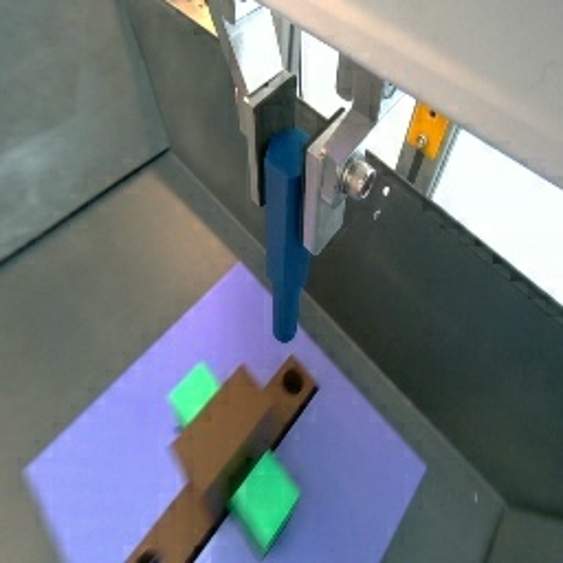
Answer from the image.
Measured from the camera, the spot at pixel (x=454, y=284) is 30.0 cm away.
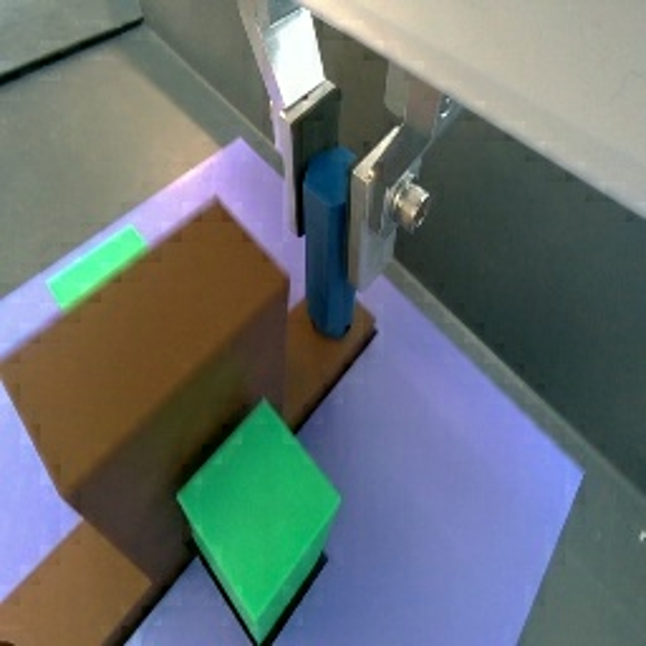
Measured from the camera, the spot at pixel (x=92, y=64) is 35.9 cm away.
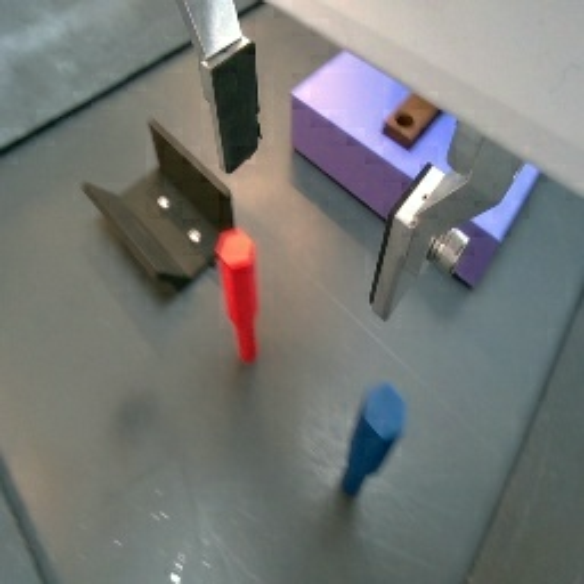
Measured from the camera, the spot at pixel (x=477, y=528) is 24.2 cm away.
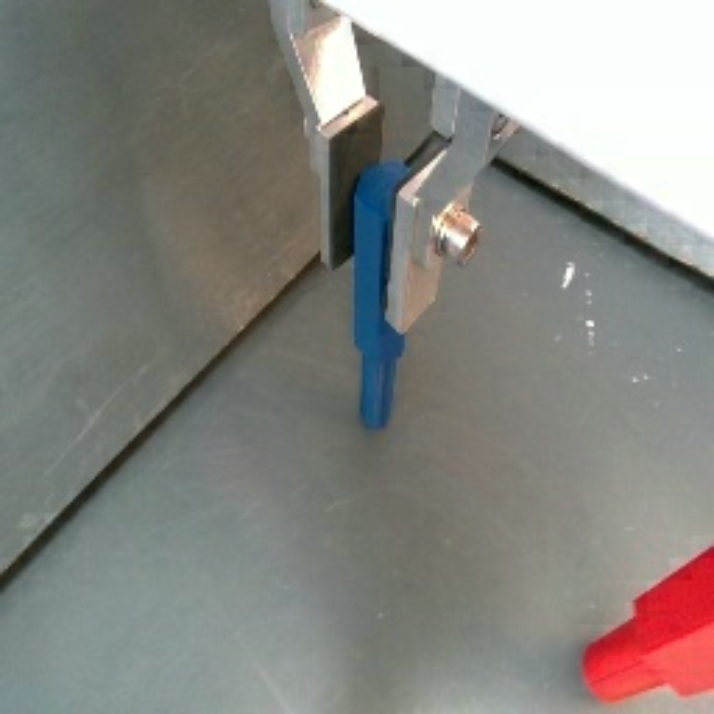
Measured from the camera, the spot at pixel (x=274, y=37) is 23.9 cm away.
